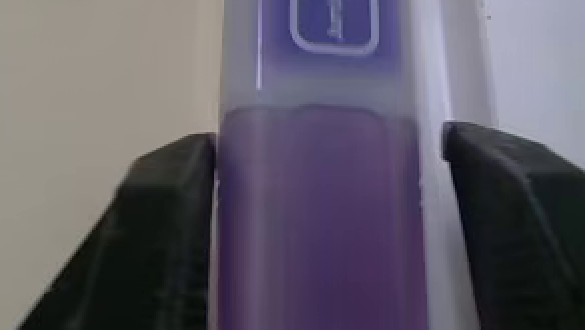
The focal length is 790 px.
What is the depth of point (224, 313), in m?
0.094
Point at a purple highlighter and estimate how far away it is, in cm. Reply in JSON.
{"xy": [322, 299], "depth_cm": 9.2}
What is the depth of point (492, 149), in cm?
8.5
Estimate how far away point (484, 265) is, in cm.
8.4
